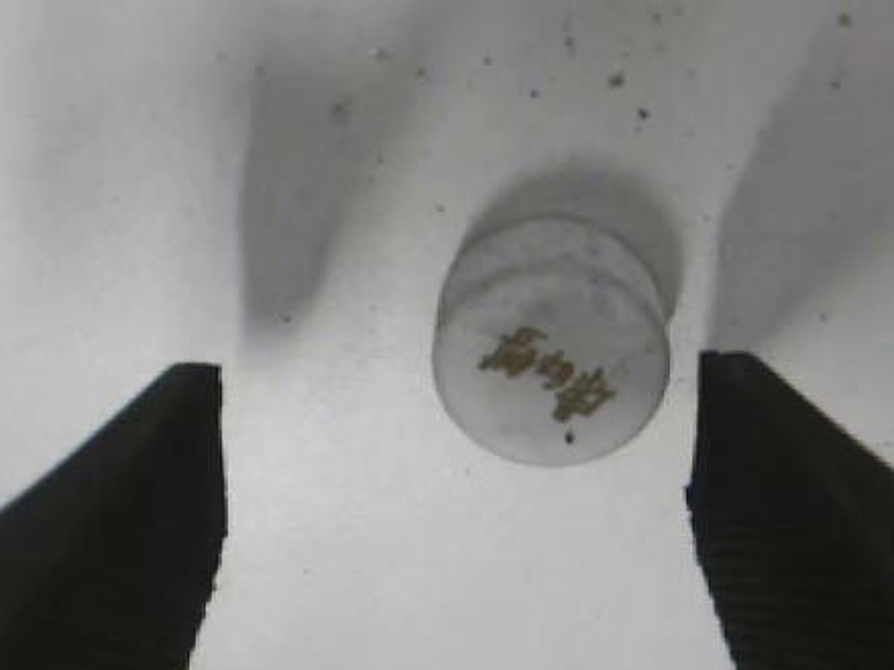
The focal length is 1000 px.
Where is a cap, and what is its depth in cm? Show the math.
Location: (548, 343)
Endpoints: (550, 214), (550, 467)
Size in pixels = 467 − 214 = 253 px
Real size ≈ 3.0 cm
Depth = focal length × real size / size in pixels = 1000 × 3.0 / 253 = 11.9 cm
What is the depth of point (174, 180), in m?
0.123
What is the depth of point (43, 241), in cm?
12.8
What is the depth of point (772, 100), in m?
0.112
